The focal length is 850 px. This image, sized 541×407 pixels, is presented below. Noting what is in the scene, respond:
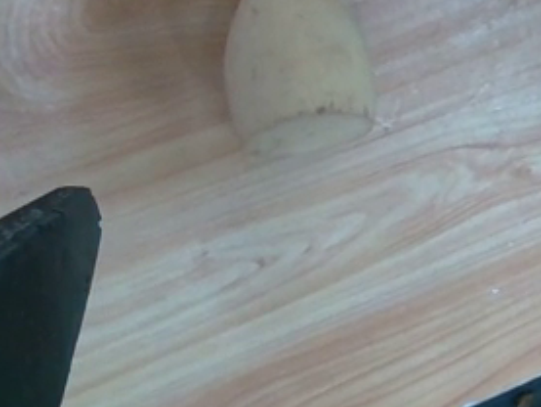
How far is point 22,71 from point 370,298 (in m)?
0.126

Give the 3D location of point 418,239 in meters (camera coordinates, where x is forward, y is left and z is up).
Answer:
(0.268, -0.047, -0.011)

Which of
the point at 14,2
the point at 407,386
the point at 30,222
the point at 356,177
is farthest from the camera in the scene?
the point at 407,386

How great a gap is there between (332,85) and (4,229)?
0.104 metres

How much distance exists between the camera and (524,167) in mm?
264

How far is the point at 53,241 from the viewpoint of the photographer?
133mm

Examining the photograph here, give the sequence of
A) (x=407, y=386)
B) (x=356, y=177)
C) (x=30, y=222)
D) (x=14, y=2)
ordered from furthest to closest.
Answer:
(x=407, y=386), (x=356, y=177), (x=14, y=2), (x=30, y=222)

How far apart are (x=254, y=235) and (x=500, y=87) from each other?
88 mm

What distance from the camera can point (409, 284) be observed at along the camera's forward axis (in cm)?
27.4

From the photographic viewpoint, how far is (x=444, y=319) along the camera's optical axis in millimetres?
279

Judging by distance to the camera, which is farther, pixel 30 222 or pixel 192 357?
pixel 192 357

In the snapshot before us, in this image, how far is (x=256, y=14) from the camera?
0.213 m

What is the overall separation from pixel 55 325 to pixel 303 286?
0.465 feet

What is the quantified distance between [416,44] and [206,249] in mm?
89

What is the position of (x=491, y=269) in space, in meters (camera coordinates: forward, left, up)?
(0.275, -0.072, -0.021)

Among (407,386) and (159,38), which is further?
(407,386)

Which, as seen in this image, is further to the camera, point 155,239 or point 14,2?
point 155,239

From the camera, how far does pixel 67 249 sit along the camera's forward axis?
0.454 ft

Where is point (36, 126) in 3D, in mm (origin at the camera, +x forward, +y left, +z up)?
(243, 66, 22)

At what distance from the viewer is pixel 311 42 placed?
208 mm

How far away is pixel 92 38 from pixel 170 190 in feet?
0.164

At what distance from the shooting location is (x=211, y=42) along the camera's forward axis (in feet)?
0.787

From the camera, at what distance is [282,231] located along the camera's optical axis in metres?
0.262
